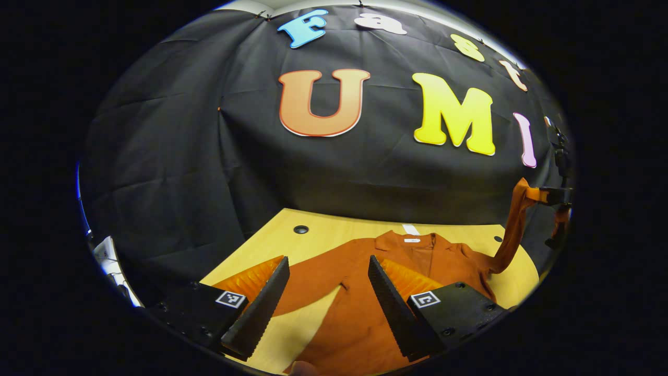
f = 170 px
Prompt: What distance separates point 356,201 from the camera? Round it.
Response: approx. 62 centimeters

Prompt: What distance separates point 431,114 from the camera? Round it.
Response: approx. 42 centimeters

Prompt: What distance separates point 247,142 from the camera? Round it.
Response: approx. 58 centimeters

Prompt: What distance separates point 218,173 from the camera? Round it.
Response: approx. 59 centimeters

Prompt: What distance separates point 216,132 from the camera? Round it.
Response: approx. 55 centimeters

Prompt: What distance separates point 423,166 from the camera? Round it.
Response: approx. 49 centimeters

